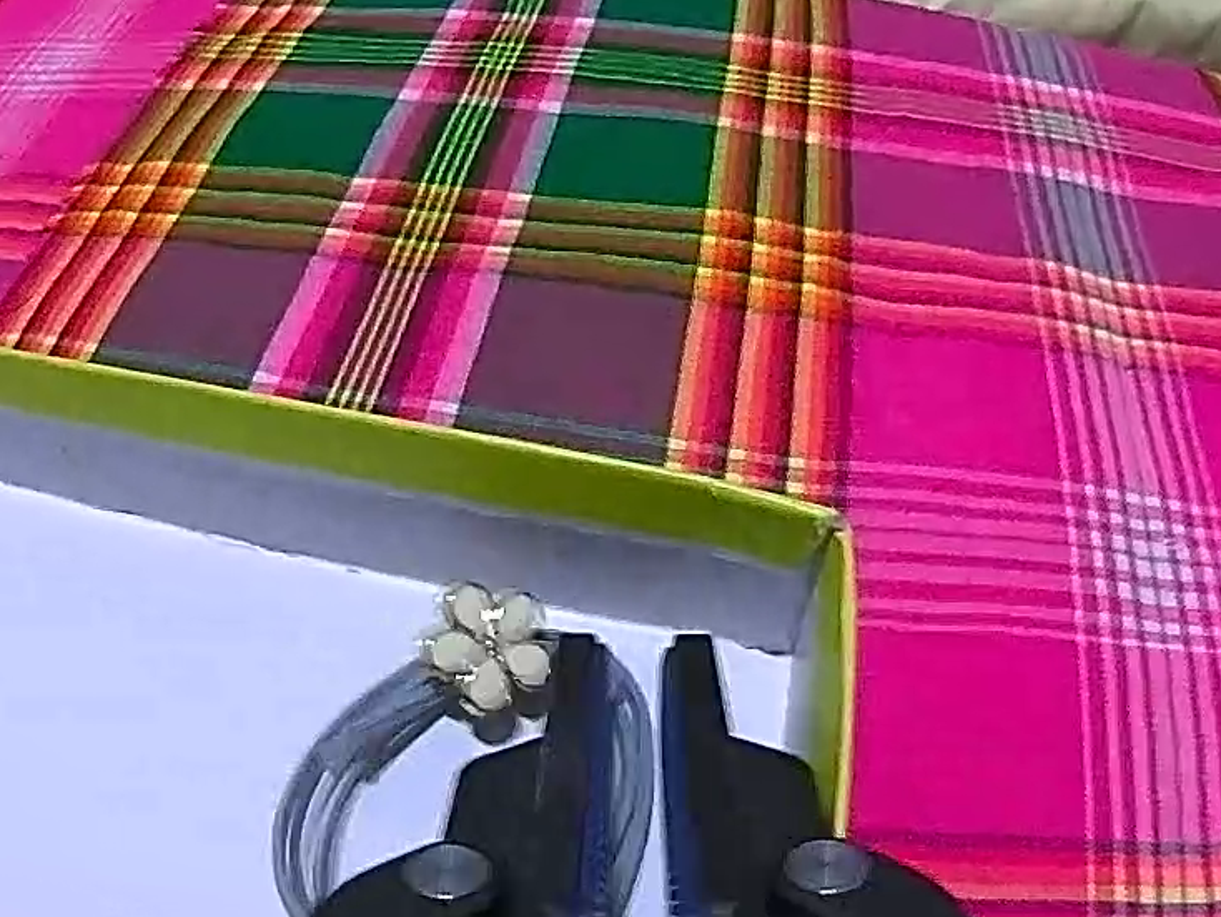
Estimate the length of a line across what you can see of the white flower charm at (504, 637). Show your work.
Actual size ≈ 1.7 cm
Endpoints: (451, 691), (539, 603)
Size in the image = √((539 − 451)² + (691 − 603)²) = 124 px
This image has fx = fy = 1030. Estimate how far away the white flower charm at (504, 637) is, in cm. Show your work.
Depth = focal length × actual size ÷ size in the image = 1030 × 1.7 ÷ 124 = 14.1 cm
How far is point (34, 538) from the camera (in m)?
0.149
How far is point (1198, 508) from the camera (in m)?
0.165
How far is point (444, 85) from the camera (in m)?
0.238
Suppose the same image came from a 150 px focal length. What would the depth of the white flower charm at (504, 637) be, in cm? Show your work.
Depth = focal length × actual size ÷ size in the image = 150 × 1.7 ÷ 124 = 2.1 cm
